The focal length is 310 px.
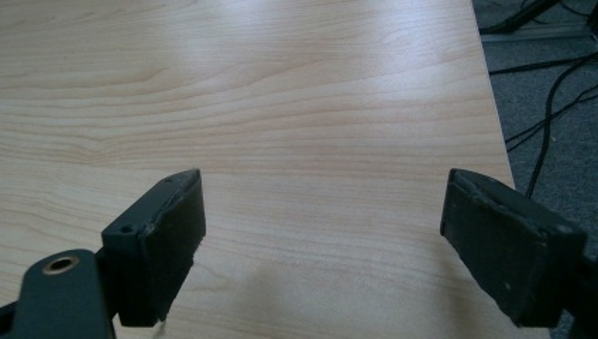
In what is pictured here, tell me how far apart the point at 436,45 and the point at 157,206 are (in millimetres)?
169

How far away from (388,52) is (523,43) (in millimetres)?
1339

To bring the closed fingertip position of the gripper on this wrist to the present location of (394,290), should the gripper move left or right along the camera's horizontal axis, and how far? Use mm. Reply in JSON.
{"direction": "right", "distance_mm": 24}

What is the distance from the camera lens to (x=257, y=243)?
12.3 cm

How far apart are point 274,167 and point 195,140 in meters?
0.051

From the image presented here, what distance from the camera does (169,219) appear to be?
7.4cm

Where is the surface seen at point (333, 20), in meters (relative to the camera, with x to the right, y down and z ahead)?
(0.024, -0.101, 0.209)

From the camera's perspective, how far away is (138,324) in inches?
2.68

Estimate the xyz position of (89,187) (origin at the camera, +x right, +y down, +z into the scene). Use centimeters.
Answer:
(-10.9, 0.9, 15.9)

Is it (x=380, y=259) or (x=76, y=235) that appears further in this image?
(x=76, y=235)

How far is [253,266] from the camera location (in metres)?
0.118

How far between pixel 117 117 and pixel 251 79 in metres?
0.087

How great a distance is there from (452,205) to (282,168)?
7.6 centimetres

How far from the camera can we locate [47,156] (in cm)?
18.1

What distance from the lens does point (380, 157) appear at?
136 mm

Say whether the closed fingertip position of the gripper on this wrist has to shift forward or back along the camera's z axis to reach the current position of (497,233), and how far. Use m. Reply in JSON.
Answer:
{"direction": "back", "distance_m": 0.042}

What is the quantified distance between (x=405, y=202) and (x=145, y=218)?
0.305 feet

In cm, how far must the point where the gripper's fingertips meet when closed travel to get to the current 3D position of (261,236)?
3.4

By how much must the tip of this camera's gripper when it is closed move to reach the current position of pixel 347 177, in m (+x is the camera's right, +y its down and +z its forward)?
(0.012, -0.003, 0.021)

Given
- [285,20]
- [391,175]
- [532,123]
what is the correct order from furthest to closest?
1. [532,123]
2. [285,20]
3. [391,175]

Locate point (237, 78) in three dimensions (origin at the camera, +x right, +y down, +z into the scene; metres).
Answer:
(-0.038, -0.056, 0.190)

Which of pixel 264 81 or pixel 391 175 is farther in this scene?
pixel 264 81

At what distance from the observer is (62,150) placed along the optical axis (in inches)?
7.15

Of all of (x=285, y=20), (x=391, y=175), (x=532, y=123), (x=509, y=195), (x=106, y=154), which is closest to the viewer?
(x=509, y=195)

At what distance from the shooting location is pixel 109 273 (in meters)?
0.065

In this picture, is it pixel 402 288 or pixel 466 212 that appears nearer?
pixel 466 212

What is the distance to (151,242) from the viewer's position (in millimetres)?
65
